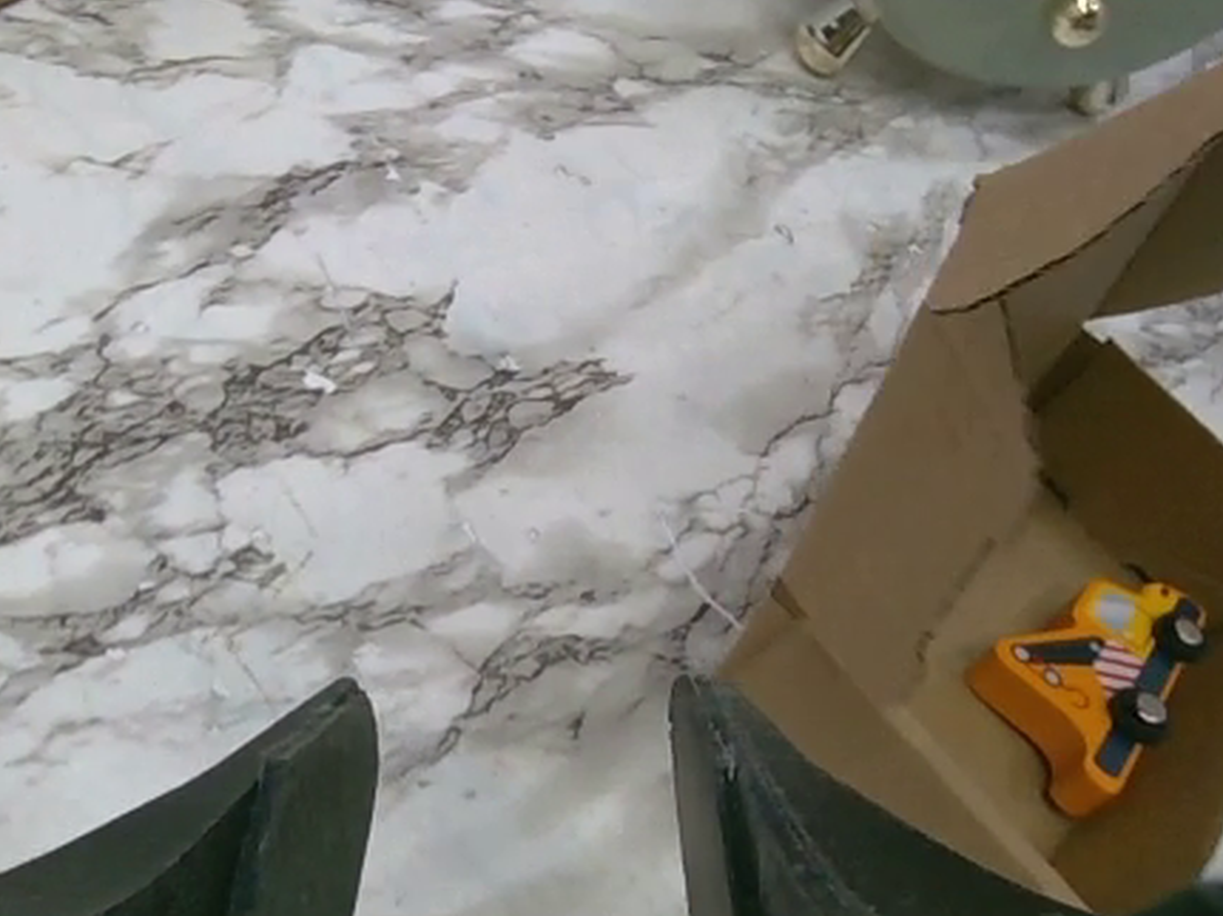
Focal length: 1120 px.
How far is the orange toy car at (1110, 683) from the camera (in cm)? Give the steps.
True size ≈ 4.0 cm
Edge pixels: (1064, 618), (1153, 743)
Size in the image = √((1153 - 1064)² + (743 - 618)²) = 153 px
Depth = focal length · true size / size in the image = 1120 · 4.0 / 153 = 29.3 cm
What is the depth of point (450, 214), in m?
0.341
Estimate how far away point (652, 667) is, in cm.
28.5
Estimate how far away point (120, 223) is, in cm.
29.7
